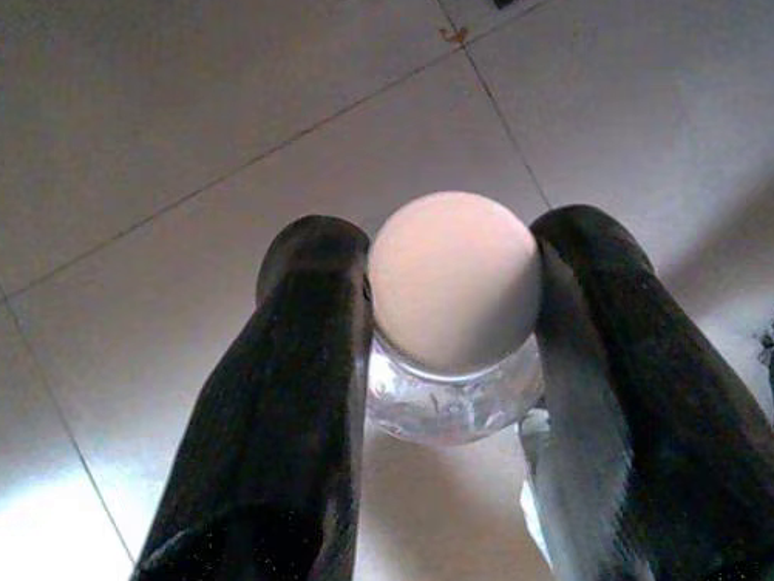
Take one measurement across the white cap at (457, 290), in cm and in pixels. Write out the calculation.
Physical size ≈ 2.6 cm
Edges: (443, 192), (469, 372)
Size in pixels = sqrt((469 - 443)^2 + (372 - 192)^2) = 182 px
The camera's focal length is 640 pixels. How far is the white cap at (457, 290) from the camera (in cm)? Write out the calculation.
Distance from the camera = focal length * physical size / size in pixels = 640 * 2.6 / 182 = 9.1 cm
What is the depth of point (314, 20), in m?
0.664
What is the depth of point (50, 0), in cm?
70.8
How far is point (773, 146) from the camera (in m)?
0.616
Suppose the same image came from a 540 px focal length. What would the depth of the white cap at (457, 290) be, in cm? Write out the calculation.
Distance from the camera = focal length * physical size / size in pixels = 540 * 2.6 / 182 = 7.7 cm
